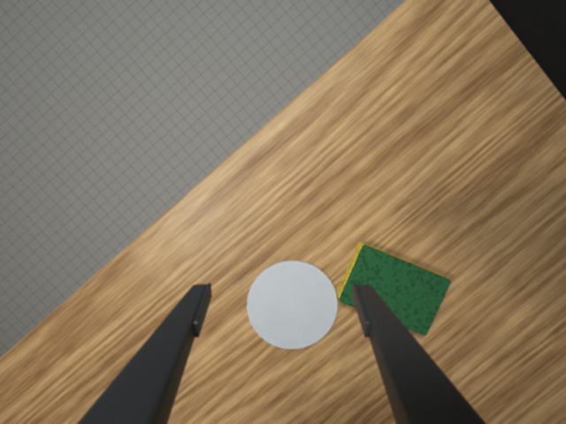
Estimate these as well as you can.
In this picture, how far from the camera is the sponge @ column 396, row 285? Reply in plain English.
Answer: Somewhere near 16.0 inches.
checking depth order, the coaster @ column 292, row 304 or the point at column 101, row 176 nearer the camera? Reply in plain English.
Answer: It's the coaster @ column 292, row 304.
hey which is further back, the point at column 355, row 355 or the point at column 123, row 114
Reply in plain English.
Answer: The point at column 123, row 114 lies farther out.
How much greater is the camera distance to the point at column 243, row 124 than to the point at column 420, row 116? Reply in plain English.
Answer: 28.4 inches farther.
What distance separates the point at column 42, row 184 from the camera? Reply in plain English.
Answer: 44.9 inches from the camera.
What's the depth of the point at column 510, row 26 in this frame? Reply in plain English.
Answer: 22.8 inches, roughly.
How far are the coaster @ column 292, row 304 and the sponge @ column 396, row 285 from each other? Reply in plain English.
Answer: Approximately 4.6 inches.
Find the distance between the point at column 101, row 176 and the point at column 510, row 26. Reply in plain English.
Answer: Somewhere around 42.6 inches.
